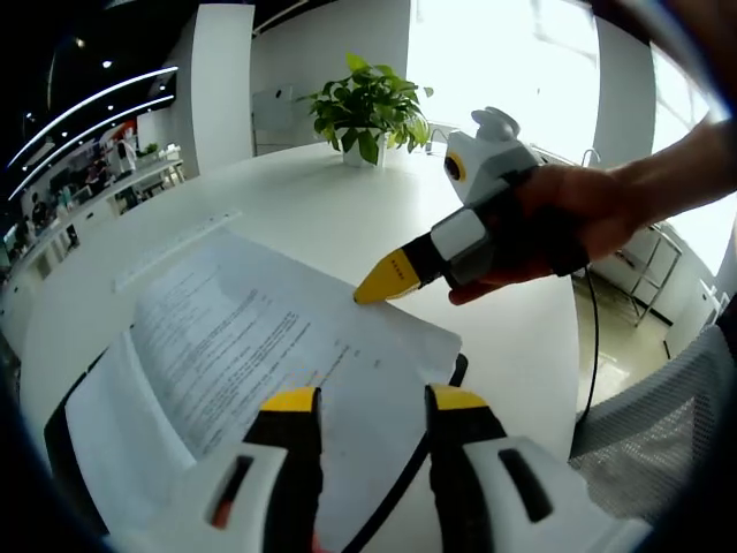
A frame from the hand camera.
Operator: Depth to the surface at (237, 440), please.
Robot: 4.5 inches
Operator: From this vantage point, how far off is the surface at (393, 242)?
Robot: 13.2 inches
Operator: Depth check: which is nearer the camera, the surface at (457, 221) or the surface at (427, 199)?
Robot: The surface at (457, 221)
